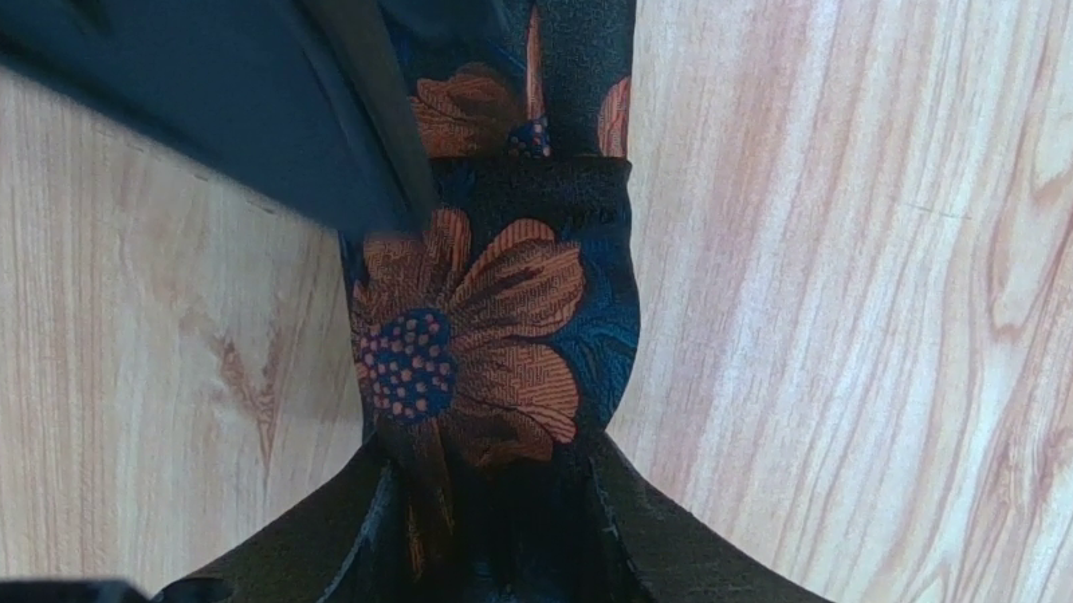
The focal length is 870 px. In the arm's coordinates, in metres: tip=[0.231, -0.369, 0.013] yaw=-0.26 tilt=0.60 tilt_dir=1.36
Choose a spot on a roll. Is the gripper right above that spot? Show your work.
Roll: pixel (496, 327)
Where the gripper would land: (494, 425)
Offset right in the picture: about 0.001 m
Offset up in the picture: about 0.024 m
Picture right, in the arm's axes = (cos(yaw), sin(yaw)) = (cos(-0.26), sin(-0.26)) = (0.966, -0.257)
Picture up, in the arm's axes = (-sin(yaw), cos(yaw)) = (0.257, 0.966)
Move = offset right * picture right + offset up * picture up = 0.001 * (0.966, -0.257) + 0.024 * (0.257, 0.966) = (0.007, 0.023) m
Target = tip + move = (0.231, -0.369) + (0.007, 0.023) = (0.238, -0.346) m
Length of the move = sqrt(0.007^2 + 0.023^2) = 0.024 m
Lined up (within 0.02 m)? 0.024 >= 0.02, so no
